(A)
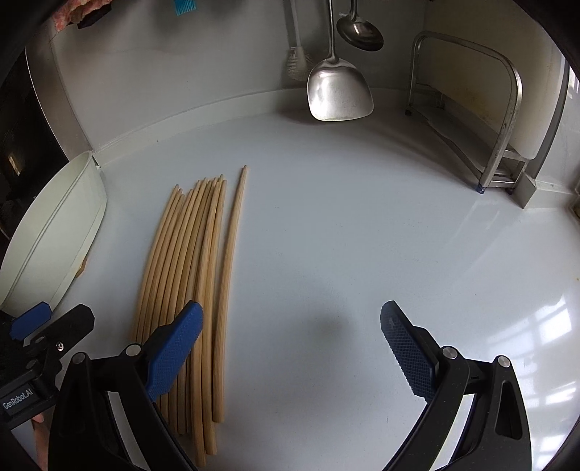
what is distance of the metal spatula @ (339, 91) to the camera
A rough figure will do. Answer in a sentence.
Its depth is about 25cm.
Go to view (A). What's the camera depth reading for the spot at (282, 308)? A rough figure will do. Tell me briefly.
Roughly 14cm from the viewpoint.
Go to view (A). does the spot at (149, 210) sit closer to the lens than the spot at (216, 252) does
No
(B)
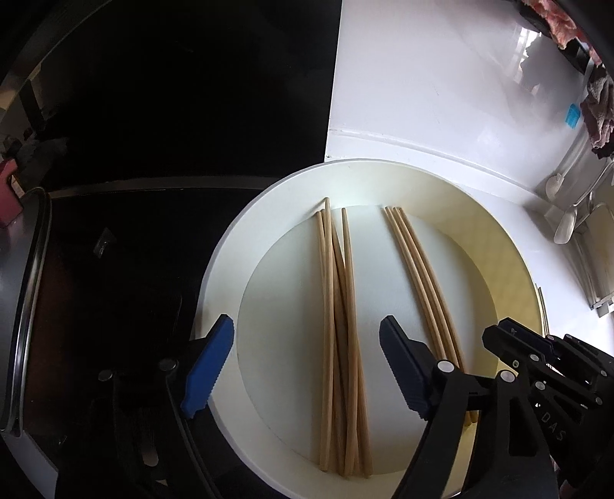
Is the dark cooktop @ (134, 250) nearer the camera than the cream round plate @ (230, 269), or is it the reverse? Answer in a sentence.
It looks like the cream round plate is nearer.
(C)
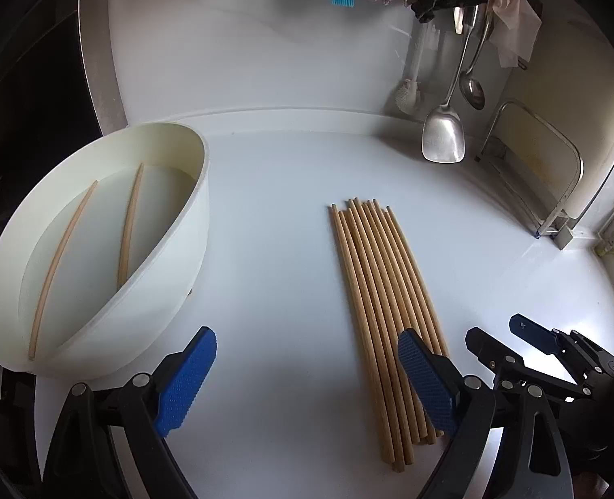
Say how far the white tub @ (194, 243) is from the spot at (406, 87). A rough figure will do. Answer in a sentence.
My estimate is 39cm.
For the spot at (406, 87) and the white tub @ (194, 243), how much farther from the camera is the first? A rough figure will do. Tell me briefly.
About 17cm.
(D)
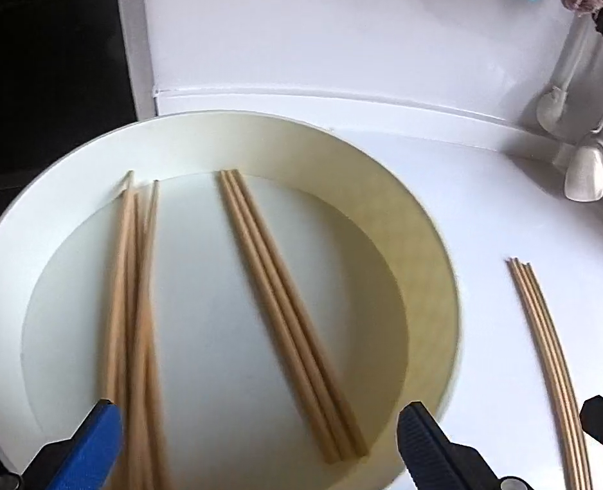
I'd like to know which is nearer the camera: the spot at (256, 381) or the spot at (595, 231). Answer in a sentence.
That's the spot at (256, 381).
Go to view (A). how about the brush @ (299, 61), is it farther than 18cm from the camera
Yes
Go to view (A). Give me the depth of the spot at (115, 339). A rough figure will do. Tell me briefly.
Maybe 13cm.
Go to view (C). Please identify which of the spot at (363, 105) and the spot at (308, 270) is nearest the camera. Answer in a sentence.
The spot at (308, 270) sits closer.
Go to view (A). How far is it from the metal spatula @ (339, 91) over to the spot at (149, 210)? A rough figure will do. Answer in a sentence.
It comes to 29cm.
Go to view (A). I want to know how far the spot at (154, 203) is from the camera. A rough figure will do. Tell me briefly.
About 23cm from the camera.
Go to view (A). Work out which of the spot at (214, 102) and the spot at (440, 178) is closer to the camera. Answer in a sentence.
The spot at (440, 178) is the nearer one.
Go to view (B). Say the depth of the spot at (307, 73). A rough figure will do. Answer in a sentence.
I'd say 17cm.
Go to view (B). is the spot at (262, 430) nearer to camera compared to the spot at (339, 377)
Yes
